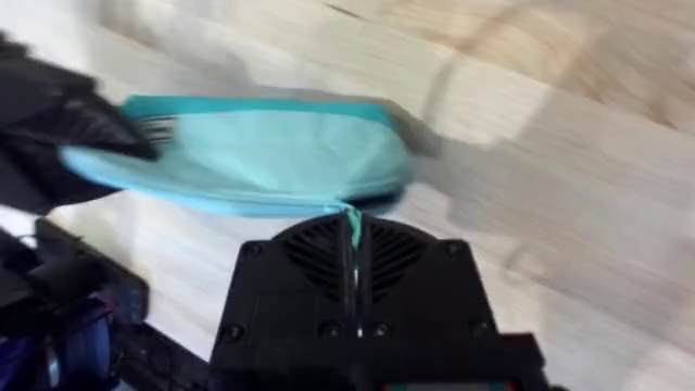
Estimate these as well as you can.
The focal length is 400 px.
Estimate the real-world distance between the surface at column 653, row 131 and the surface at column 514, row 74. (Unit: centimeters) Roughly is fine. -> 9 cm
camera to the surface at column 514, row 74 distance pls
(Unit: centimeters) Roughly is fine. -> 27 cm
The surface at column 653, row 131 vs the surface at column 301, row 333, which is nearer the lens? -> The surface at column 301, row 333
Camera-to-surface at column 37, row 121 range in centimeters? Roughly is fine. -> 23 cm
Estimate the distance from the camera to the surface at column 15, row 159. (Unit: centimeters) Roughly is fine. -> 24 cm
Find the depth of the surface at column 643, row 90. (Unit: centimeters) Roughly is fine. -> 25 cm
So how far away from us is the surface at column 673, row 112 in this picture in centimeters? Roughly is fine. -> 24 cm
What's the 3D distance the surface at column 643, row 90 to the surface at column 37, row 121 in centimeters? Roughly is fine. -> 36 cm
